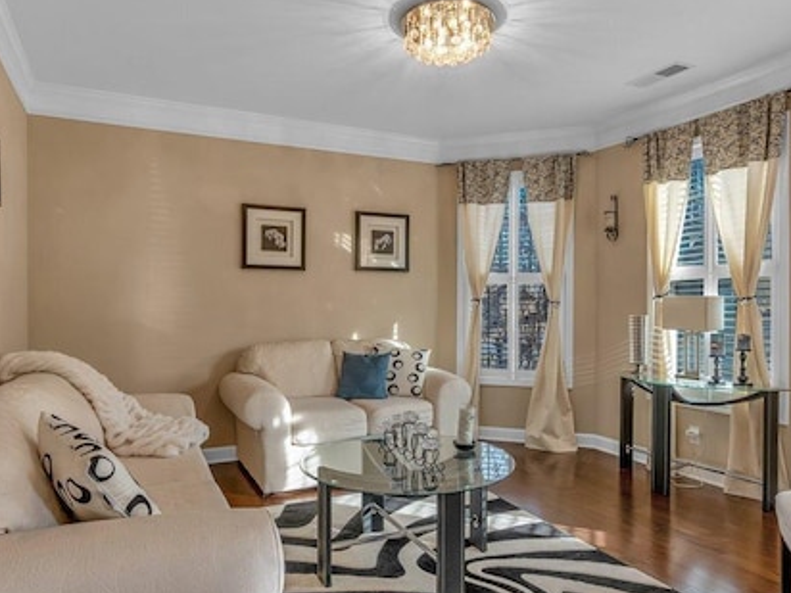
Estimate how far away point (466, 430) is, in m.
2.82
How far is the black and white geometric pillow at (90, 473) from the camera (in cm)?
156.5
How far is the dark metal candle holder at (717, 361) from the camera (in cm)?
361.3
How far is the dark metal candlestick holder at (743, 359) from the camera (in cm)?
347.3
